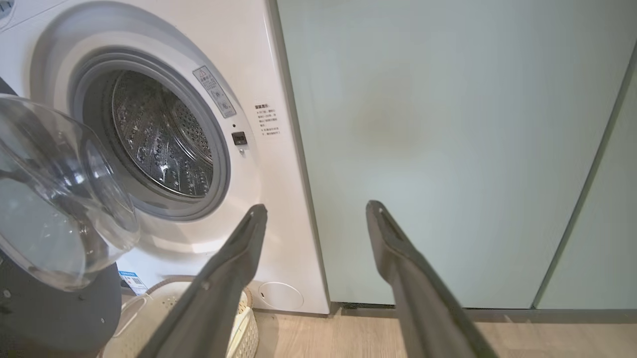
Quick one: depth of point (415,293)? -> around 6.8 centimetres
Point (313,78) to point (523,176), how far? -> around 33.7 centimetres
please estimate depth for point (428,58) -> around 29.8 centimetres
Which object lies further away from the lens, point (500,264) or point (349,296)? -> point (349,296)
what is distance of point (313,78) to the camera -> around 32.9 centimetres
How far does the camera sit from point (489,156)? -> around 34.5 centimetres
